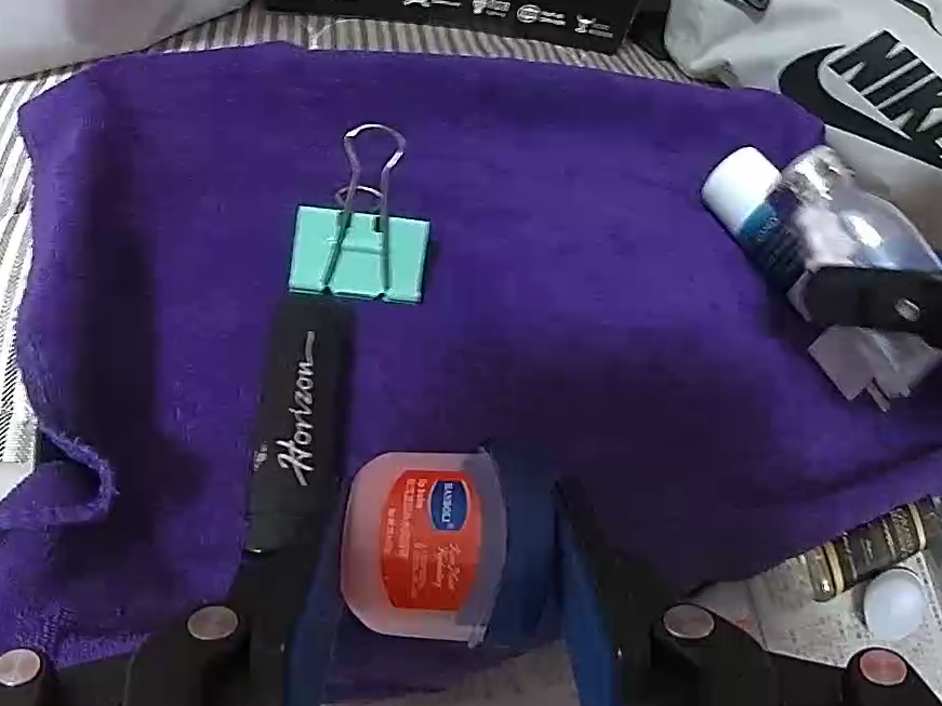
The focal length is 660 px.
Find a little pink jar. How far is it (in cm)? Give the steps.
Position in the image: (424, 549)
Edges: (343, 533), (505, 552)
Apparent size = √((505 − 343)² + (552 − 533)²) = 163 px
Physical size ≈ 2.7 cm
Depth = focal length × physical size ÷ apparent size = 660 × 2.7 ÷ 163 = 10.9 cm
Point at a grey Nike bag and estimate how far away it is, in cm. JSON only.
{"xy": [890, 53], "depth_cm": 28.6}
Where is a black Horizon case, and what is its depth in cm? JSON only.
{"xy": [301, 421], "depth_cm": 17.1}
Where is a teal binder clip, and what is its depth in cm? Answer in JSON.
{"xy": [362, 253], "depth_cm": 20.8}
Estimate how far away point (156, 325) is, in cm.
18.8
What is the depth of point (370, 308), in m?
0.21
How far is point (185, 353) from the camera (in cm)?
18.6
